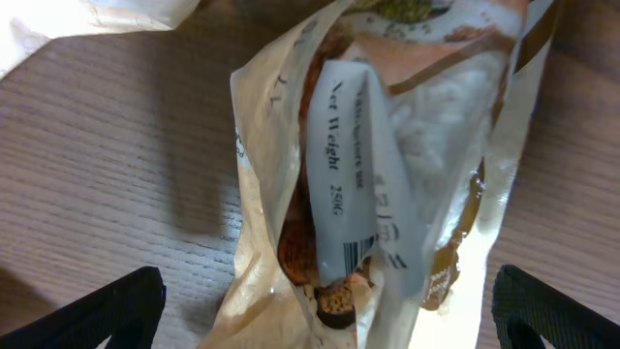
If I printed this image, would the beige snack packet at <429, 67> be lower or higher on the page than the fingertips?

Higher.

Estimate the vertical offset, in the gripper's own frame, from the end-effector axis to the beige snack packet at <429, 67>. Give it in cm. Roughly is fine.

Up 7 cm.

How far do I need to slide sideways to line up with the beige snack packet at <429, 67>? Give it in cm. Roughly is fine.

Right 2 cm.

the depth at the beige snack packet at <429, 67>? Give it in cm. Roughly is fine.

Approximately 5 cm.

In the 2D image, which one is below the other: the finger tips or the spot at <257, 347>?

The spot at <257, 347>.

